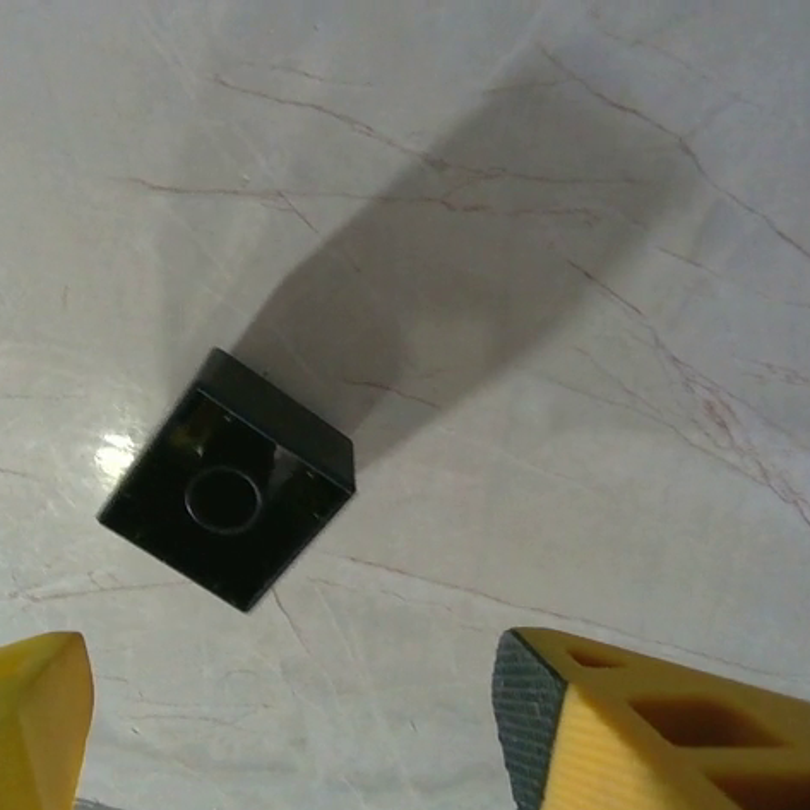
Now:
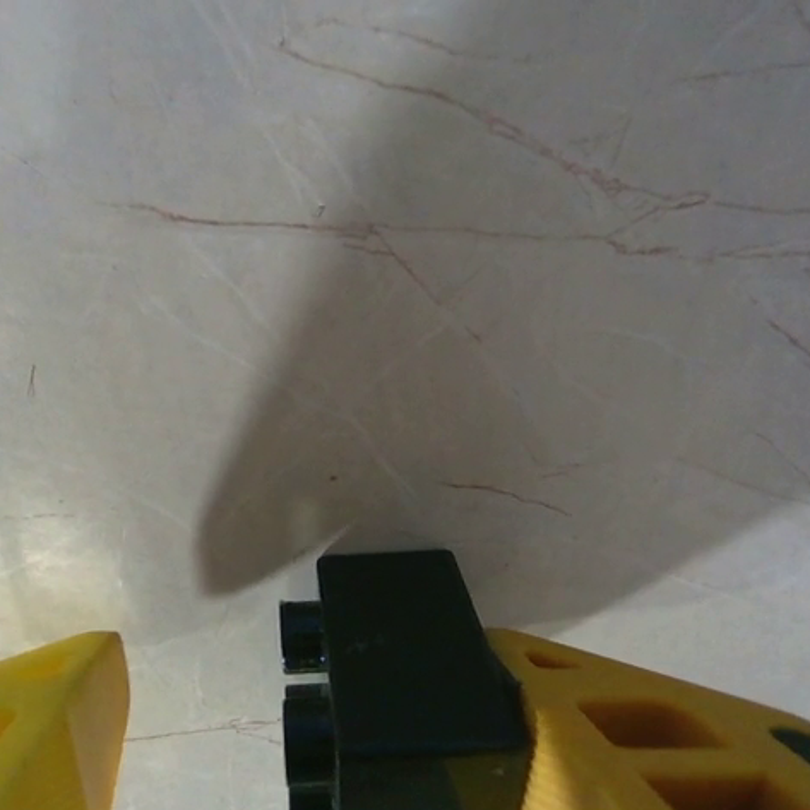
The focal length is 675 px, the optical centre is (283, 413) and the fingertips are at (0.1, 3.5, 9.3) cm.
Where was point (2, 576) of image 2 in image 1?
[40, 442]
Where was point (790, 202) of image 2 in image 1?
[564, 174]
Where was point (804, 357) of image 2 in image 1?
[598, 287]
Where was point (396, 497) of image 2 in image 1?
[311, 389]
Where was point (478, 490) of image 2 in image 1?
[370, 387]
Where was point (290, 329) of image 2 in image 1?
[229, 262]
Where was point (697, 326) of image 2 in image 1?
[514, 263]
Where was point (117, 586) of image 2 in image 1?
[116, 452]
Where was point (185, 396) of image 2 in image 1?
[162, 309]
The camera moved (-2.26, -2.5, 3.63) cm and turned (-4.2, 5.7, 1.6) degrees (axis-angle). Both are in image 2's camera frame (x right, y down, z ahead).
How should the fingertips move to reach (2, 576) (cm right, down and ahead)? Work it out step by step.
In image 1: (40, 442)
Lens distortion: small
With the camera's turn undone = (40, 442) rotated by (4.2, -5.7, -1.6) degrees = (-38, 401)
Shift in y = 401 - 576 = -175 px
Pixels from centre = 401 - 413 = -12 px
Depth = (focal length * move down - pixels from centre * move ahead) / shift = (675 * (-2.5) - (-12) * 3.63) / (-175) = (-1687.5 - (-43.56)) / (-175) = -1643.94 / (-175) = 9.4 cm
Right of the camera = (x - centre x) * depth / focal length = (2 - 283) * 9.4 / 675 = -3.9 cm
Down from the camera = (y - centre y) * depth / focal length = (576 - 413) * 9.4 / 675 = 2.3 cm
From the fingertips = (right, down, depth) - fingertips = (-3.9, 2.3, 9.4) - (0.1, 3.5, 9.3) = (-4.0, -1.2, 0.1) cm
Is that point where the fingertips would close? maybe
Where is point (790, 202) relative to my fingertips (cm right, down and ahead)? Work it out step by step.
In image 1: (564, 174)
Lens distortion: small
With the camera's turn undone = (564, 174) rotated by (4.2, -5.7, -1.6) degrees = (488, 119)
Shift in x = 488 - 790 = -302 px
Pixels from centre = 488 - 283 = 205 px
Depth = (focal length * move right - pixels from centre * move ahead) / shift = (675 * (-2.26) - 205 * 3.63) / (-302) = (-1525.5 - 744.15) / (-302) = -2269.65 / (-302) = 7.5 cm
Right of the camera = (x - centre x) * depth / focal length = (790 - 283) * 7.5 / 675 = 5.6 cm
Down from the camera = (y - centre y) * depth / focal length = (202 - 413) * 7.5 / 675 = -2.3 cm
From the fingertips = (right, down, depth) - fingertips = (5.6, -2.3, 7.5) - (0.1, 3.5, 9.3) = (5.5, -5.8, -1.8) cm
Is that point where the fingertips would close? no
